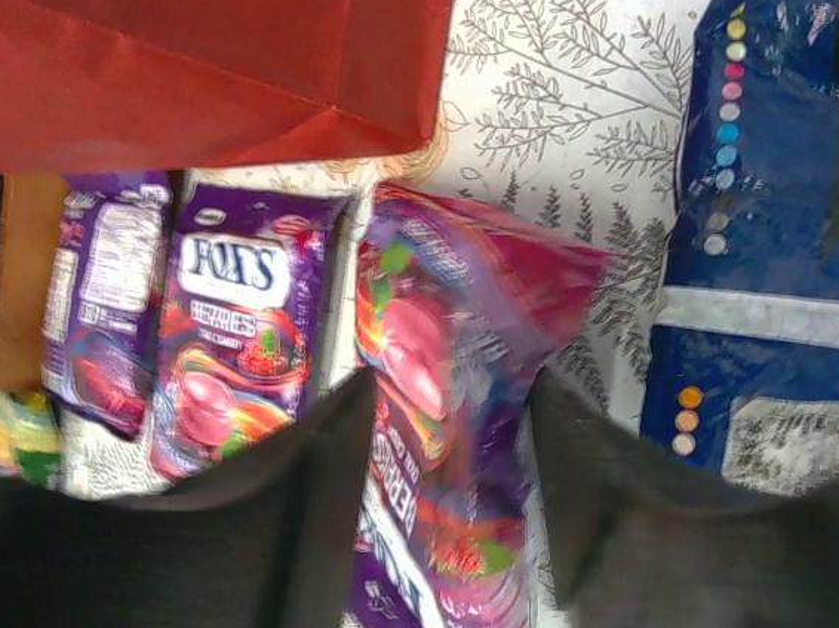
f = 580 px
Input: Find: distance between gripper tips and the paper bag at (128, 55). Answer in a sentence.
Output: The gap between the jaw tips and the paper bag at (128, 55) is about 4.8 inches.
